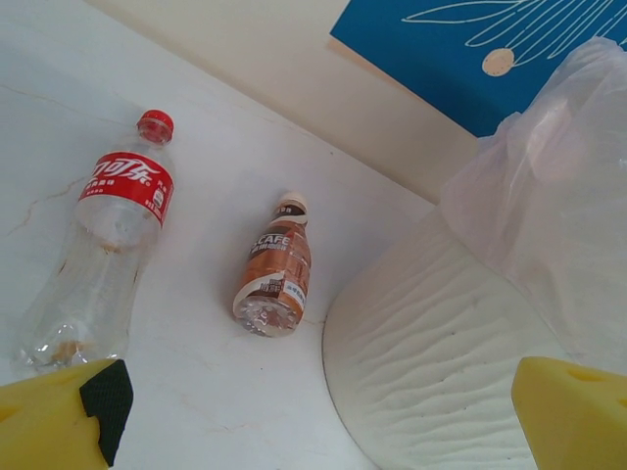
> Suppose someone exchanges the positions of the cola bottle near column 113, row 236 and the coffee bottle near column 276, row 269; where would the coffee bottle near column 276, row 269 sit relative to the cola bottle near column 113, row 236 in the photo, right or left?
left
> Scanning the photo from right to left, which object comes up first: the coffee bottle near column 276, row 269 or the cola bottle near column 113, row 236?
the coffee bottle
